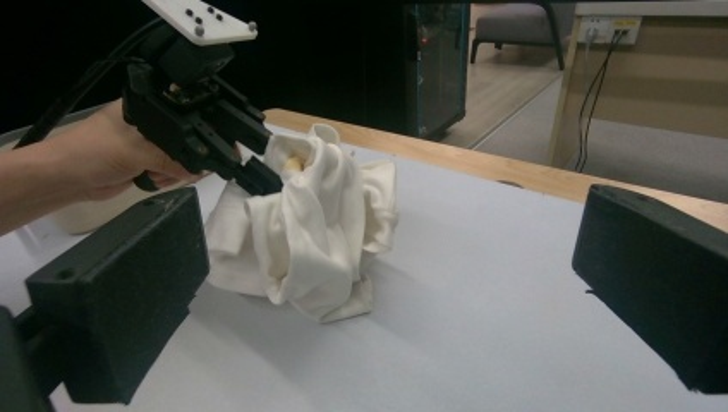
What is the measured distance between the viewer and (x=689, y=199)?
414 millimetres

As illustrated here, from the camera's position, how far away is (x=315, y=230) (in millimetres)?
234

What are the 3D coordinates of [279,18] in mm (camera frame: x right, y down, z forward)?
(-298, -664, 1314)

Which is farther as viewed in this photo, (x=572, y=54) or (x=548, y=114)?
(x=548, y=114)

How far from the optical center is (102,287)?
62mm

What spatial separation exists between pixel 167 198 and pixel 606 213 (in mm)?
95

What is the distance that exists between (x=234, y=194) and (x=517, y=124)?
7.570 ft

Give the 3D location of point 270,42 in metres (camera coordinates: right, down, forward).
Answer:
(-0.327, -0.576, 1.310)

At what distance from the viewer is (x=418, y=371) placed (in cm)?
25.5

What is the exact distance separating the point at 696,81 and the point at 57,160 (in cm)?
158.7

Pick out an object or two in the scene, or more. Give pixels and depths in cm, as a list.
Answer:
- cloth (316, 232): 23.4 cm

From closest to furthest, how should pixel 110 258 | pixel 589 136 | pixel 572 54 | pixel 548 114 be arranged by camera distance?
pixel 110 258, pixel 572 54, pixel 589 136, pixel 548 114

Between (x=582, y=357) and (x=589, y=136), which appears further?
(x=589, y=136)

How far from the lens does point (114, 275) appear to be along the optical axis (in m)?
0.064

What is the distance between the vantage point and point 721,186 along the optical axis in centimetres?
153.1

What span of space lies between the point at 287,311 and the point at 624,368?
0.244 m

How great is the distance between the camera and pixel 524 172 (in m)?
0.500

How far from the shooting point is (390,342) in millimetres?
277
